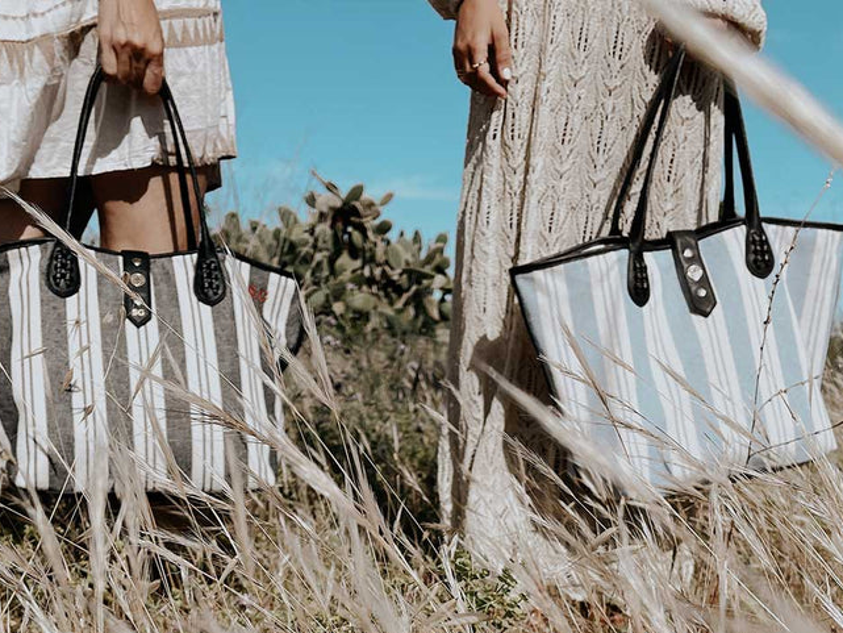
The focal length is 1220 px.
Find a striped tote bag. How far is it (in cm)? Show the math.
Location: (689, 332)
Opposite edges: (666, 69), (705, 478)
Apparent span = √((705 - 666)² + (478 - 69)²) = 411 px
Physical span ≈ 54.3 cm
Distance from the camera = focal length × physical span / apparent span = 1220 × 54.3 / 411 = 161.2 cm
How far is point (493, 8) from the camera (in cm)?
169.1
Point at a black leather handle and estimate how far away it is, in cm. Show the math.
Location: (635, 158)
Opposite edges: (630, 298), (679, 48)
Apparent span = √((679 - 630)² + (298 - 48)²) = 255 px
Physical span ≈ 34.5 cm
Distance from the camera = focal length × physical span / apparent span = 1220 × 34.5 / 255 = 165.1 cm
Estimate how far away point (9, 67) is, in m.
1.703
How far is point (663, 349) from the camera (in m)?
1.615
